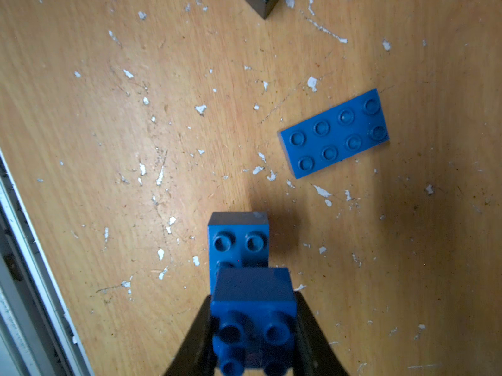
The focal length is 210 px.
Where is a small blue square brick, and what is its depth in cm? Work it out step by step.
Location: (253, 304)
Endpoints: (218, 321), (294, 321)
Apparent size = 294 - 218 = 76 px
Real size ≈ 2.6 cm
Distance = focal length × real size / apparent size = 210 × 2.6 / 76 = 7.2 cm
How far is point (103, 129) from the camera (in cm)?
15.3
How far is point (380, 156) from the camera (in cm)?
15.6
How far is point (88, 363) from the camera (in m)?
0.200
